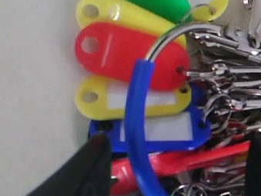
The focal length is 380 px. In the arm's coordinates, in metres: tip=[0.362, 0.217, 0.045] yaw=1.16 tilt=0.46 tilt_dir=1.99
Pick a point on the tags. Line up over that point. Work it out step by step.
Tags: pixel (123, 49)
Where the gripper would land: (158, 143)
Error right in the picture ≈ -0.011 m
Error up in the picture ≈ 0.036 m
Picture right, in the arm's axes = (cos(yaw), sin(yaw)) = (cos(1.16), sin(1.16)) = (0.399, 0.917)
Picture up, in the arm's axes = (-sin(yaw), cos(yaw)) = (-0.917, 0.399)
Move = error right × picture right + error up × picture up = -0.011 × (0.399, 0.917) + 0.036 × (-0.917, 0.399) = (-0.037, 0.004) m
Target = tip + move = (0.362, 0.217) + (-0.037, 0.004) = (0.325, 0.221) m
Length of the move = √((-0.037)² + 0.004²) = 0.037 m
Lined up before the move (within 0.02 m)? 0.037 ≥ 0.02, so no
